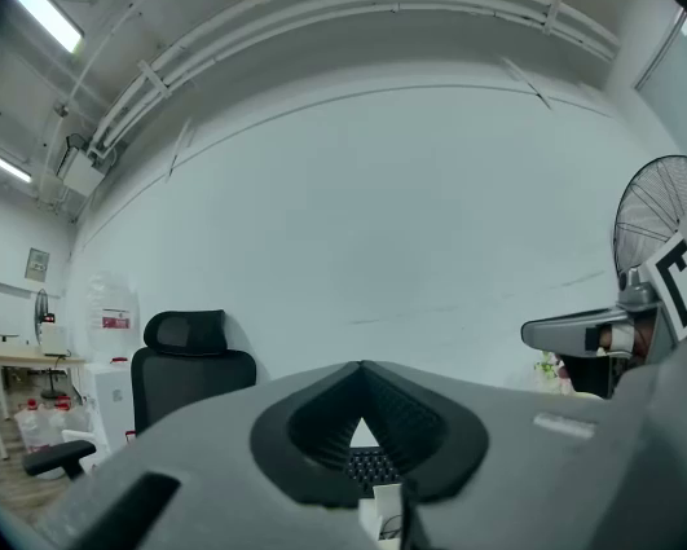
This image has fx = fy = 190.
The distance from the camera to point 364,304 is 578 mm.
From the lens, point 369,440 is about 401 mm away.
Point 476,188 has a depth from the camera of 572 mm.
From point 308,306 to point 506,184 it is 837 mm.
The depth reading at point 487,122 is 613 mm.
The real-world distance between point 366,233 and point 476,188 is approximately 435 mm.
